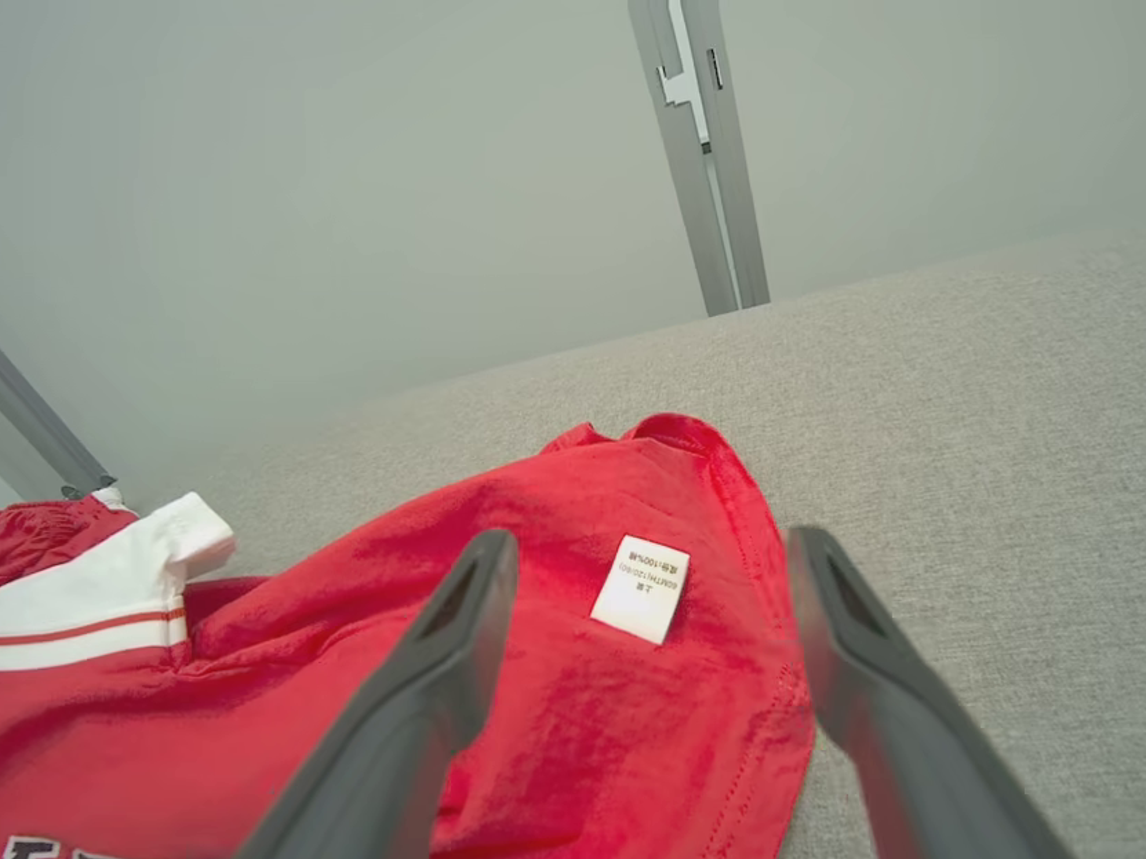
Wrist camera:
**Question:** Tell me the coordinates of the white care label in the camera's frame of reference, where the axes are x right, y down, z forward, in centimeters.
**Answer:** (0.6, 3.2, 23.1)

